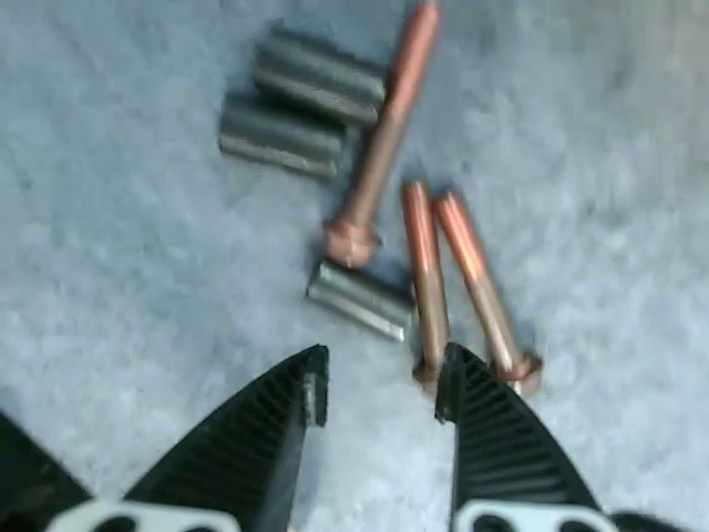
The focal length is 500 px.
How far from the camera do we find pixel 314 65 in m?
0.13

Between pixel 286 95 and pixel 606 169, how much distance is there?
99 millimetres

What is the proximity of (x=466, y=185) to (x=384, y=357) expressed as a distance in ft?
0.23

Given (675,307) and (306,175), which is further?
(675,307)

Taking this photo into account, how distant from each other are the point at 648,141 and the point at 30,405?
0.24 metres

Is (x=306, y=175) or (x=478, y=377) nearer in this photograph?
(x=478, y=377)

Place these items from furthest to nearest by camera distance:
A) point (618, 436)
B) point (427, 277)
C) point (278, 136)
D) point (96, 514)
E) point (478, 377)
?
1. point (618, 436)
2. point (427, 277)
3. point (278, 136)
4. point (478, 377)
5. point (96, 514)

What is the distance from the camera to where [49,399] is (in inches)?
7.62

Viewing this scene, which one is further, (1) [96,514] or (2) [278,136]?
(2) [278,136]

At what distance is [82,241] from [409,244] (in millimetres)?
109

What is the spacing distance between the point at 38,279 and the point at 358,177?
0.385 ft

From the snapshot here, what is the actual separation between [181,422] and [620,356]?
0.551 ft

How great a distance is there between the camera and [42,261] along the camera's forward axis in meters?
0.17

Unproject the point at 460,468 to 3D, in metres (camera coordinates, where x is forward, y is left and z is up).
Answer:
(0.086, -0.016, -0.035)

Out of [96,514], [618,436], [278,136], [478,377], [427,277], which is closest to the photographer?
[96,514]

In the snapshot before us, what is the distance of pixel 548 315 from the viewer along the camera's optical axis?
6.91 inches

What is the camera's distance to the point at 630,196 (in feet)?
0.52

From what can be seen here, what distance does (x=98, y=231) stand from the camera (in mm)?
166

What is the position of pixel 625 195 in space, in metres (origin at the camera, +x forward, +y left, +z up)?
(0.158, -0.081, 0.022)

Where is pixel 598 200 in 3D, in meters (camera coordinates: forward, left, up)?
(0.159, -0.073, 0.021)

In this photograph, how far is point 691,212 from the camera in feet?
0.52

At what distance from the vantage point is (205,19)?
14.1cm

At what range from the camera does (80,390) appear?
19.2cm
